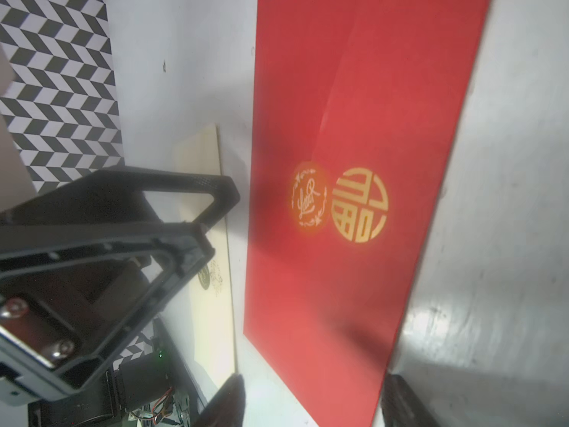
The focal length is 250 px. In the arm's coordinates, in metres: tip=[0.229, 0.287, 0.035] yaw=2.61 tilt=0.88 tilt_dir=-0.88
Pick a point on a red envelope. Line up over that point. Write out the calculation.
Red envelope: at (364, 69)
Where the gripper would land: (346, 355)
Offset right in the image ≈ 0.005 m
Offset up in the image ≈ 0.105 m
Image right, in the arm's axes = (cos(yaw), sin(yaw)) = (cos(2.61), sin(2.61)) = (-0.862, 0.507)
Image up, in the arm's axes = (-sin(yaw), cos(yaw)) = (-0.507, -0.862)
Move = offset right * image right + offset up * image up = 0.005 * (-0.862, 0.507) + 0.105 * (-0.507, -0.862) = (-0.058, -0.088) m
New position = tip + move = (0.229, 0.287) + (-0.058, -0.088) = (0.171, 0.199) m
Length of the move = sqrt((-0.058)^2 + (-0.088)^2) = 0.105 m
Already lined up (within 0.02 m)? 0.105 >= 0.02, so no
